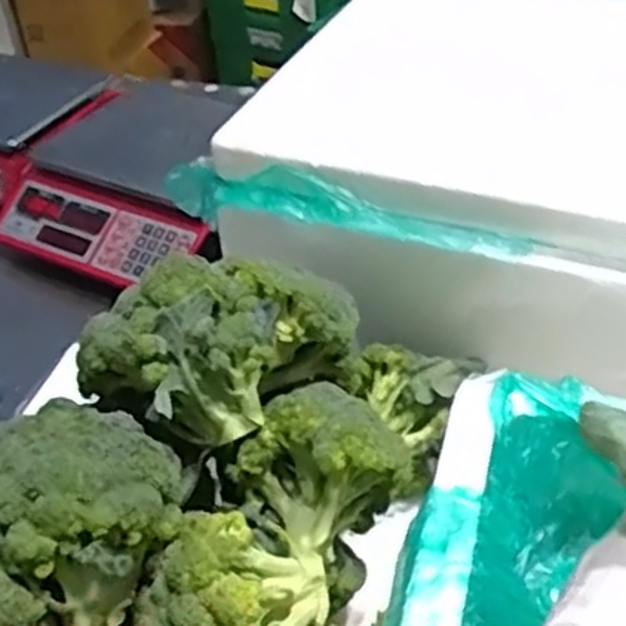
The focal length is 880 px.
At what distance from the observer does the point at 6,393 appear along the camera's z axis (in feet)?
3.11

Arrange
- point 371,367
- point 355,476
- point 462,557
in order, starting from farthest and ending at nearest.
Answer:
1. point 371,367
2. point 355,476
3. point 462,557

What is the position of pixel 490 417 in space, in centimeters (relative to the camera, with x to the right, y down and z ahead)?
(11.1, 6.5, 54.6)

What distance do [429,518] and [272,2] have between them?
2073mm

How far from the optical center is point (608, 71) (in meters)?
0.86

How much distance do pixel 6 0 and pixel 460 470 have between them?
2147 millimetres

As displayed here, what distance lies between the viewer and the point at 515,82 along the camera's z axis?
890mm

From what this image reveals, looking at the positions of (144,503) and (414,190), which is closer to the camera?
(144,503)

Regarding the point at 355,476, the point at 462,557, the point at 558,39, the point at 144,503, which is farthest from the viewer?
the point at 558,39

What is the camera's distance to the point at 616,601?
349 mm

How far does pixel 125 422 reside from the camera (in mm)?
558

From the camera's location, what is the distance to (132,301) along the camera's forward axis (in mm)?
589

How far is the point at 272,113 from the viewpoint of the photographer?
822 mm

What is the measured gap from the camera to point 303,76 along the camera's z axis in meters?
0.86

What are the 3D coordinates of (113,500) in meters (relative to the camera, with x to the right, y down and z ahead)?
(-0.118, 0.111, 0.527)

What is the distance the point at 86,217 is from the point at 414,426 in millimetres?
546

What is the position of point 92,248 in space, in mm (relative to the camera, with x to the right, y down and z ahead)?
(-260, -77, 1046)

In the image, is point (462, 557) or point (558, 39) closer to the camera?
point (462, 557)

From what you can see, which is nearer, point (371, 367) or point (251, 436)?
point (251, 436)

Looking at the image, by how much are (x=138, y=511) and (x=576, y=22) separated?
0.67 m

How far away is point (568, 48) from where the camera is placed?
0.90 m

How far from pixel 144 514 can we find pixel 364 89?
19.99 inches

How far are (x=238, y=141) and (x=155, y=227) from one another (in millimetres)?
280
